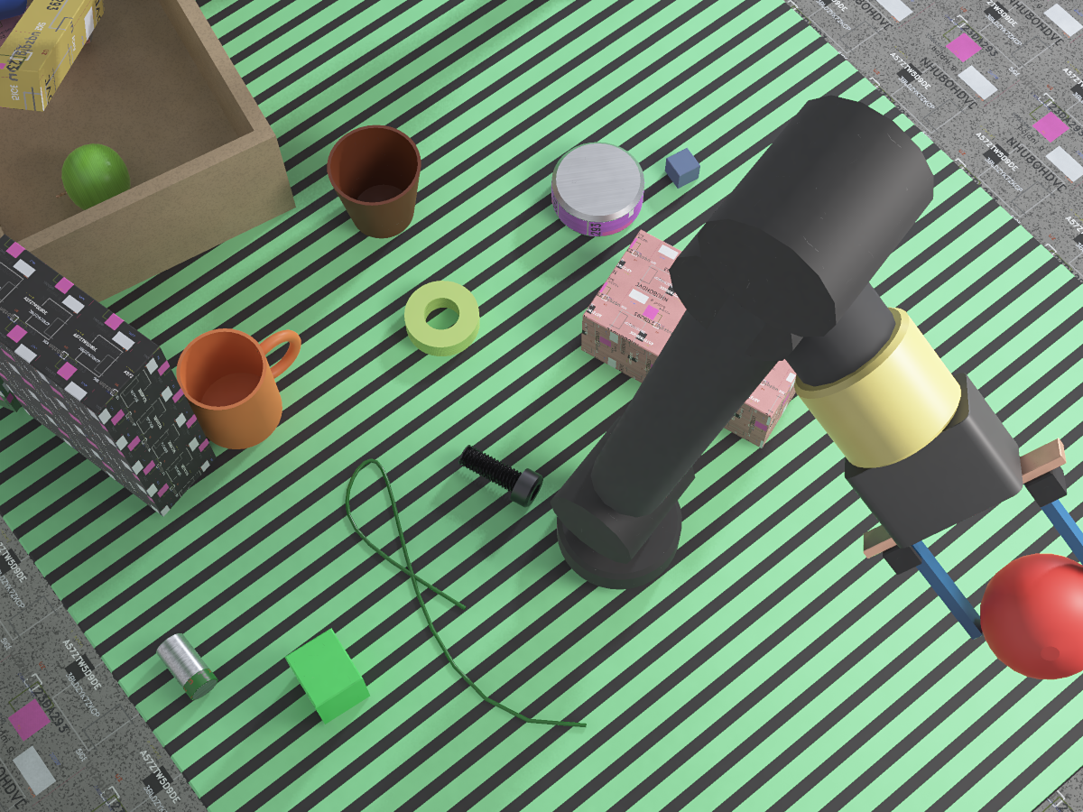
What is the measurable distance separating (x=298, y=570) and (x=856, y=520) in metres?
0.48

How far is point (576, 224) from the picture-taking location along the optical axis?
1478 mm

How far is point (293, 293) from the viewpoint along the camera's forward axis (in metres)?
1.47

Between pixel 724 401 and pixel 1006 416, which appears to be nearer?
pixel 724 401

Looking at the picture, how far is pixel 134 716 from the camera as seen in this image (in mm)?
2206

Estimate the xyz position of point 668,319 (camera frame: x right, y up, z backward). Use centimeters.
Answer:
(10.8, 7.3, -138.1)

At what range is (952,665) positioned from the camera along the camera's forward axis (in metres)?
1.33

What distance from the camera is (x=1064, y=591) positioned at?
0.92 m

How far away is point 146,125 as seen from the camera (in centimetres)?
154.2

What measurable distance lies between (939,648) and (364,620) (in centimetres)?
47.6

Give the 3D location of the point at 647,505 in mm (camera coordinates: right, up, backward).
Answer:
(79, -75, -1212)

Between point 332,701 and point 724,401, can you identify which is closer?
point 724,401

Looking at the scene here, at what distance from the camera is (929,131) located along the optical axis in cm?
257.6

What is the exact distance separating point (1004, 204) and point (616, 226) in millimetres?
1238

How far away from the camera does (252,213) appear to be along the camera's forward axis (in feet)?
4.85

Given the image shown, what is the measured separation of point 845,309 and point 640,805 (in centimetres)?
63.8

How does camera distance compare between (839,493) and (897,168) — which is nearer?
(897,168)
